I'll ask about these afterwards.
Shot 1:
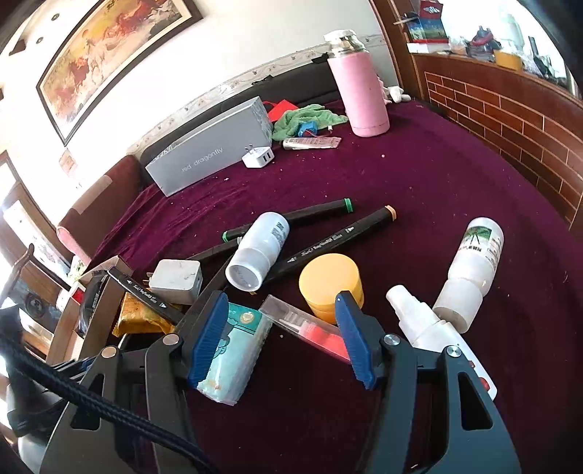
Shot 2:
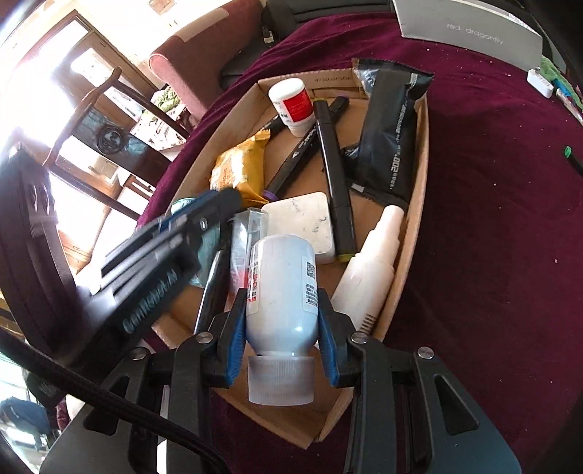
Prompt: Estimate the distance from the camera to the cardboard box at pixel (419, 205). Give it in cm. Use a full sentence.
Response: The cardboard box at pixel (419, 205) sits 10.6 cm from the camera.

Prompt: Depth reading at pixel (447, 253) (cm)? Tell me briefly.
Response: In camera coordinates, pixel (447, 253) has a depth of 12.0 cm.

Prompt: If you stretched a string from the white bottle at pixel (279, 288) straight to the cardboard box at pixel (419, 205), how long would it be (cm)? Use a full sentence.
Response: Between the white bottle at pixel (279, 288) and the cardboard box at pixel (419, 205), the distance is 8.8 cm.

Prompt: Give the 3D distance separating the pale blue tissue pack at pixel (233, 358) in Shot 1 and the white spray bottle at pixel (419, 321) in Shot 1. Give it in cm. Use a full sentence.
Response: The distance separating the pale blue tissue pack at pixel (233, 358) in Shot 1 and the white spray bottle at pixel (419, 321) in Shot 1 is roughly 11.7 cm.

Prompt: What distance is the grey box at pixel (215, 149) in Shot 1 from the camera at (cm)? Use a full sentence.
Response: Relative to the camera, the grey box at pixel (215, 149) in Shot 1 sits at a depth of 41.1 cm.

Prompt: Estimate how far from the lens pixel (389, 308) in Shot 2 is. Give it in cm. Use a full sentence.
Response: Relative to the camera, pixel (389, 308) in Shot 2 sits at a depth of 9.9 cm.

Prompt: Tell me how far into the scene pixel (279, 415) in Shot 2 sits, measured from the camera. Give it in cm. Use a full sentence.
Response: Looking through the camera, pixel (279, 415) in Shot 2 is about 10.0 cm away.

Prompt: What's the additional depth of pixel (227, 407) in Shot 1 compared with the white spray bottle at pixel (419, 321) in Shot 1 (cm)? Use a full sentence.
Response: The camera's distance to pixel (227, 407) in Shot 1 is greater than its distance to the white spray bottle at pixel (419, 321) in Shot 1 by 2.4 cm.

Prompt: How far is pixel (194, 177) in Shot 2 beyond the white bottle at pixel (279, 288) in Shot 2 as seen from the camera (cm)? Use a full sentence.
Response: Pixel (194, 177) in Shot 2 sits deeper in the scene than the white bottle at pixel (279, 288) in Shot 2, by 11.8 cm.

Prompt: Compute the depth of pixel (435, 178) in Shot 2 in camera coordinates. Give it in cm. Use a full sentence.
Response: The camera sees pixel (435, 178) in Shot 2 at a depth of 14.0 cm.

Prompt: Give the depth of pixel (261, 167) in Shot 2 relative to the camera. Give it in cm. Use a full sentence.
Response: The camera sees pixel (261, 167) in Shot 2 at a depth of 19.0 cm.

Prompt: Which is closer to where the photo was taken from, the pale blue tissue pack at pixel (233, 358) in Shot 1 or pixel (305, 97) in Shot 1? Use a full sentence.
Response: From the camera's viewpoint, the closer of the pale blue tissue pack at pixel (233, 358) in Shot 1 and pixel (305, 97) in Shot 1 is the pale blue tissue pack at pixel (233, 358) in Shot 1.

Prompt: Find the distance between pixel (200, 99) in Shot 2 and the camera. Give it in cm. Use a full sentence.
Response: In camera coordinates, pixel (200, 99) in Shot 2 has a depth of 101.9 cm.

